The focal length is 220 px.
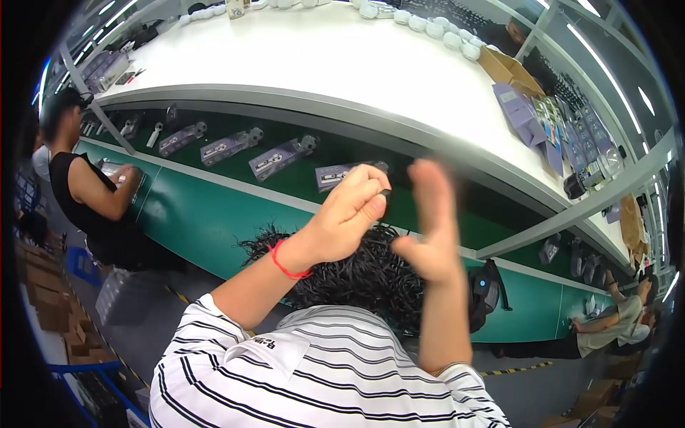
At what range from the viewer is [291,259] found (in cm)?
26.1

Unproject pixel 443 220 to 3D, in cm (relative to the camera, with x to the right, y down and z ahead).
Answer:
(12.3, 0.6, 26.6)

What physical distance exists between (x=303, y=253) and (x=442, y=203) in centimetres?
18.4

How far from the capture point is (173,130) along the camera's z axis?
2.833 ft

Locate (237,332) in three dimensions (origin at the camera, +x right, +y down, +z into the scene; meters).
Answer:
(-0.174, 0.182, 0.276)

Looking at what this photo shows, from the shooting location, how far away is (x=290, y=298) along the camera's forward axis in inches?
27.54

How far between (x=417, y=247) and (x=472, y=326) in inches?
28.09

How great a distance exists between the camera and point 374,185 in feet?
0.829

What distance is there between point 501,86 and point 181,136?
1388 millimetres

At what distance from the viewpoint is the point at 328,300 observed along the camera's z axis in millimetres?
655

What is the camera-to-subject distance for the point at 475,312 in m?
0.694

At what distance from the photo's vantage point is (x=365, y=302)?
0.664m

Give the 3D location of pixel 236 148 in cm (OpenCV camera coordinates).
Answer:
(-50.5, -30.6, 86.0)

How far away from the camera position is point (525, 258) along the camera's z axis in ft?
2.785

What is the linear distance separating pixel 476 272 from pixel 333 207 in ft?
2.524

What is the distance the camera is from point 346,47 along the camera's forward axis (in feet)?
1.567
